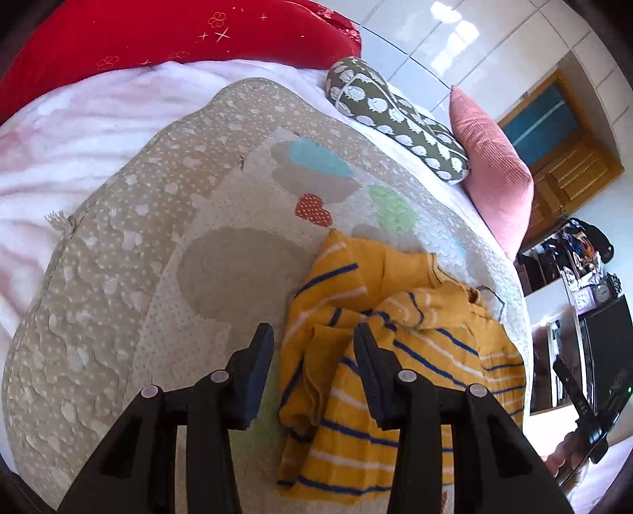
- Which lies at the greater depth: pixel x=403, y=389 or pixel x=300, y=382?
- pixel x=300, y=382
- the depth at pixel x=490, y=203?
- roughly 0.477 m
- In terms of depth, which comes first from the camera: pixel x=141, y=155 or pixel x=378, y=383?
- pixel x=378, y=383
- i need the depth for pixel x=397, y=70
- roughly 1.343 m
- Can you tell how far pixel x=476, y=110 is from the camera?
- roughly 0.451 m
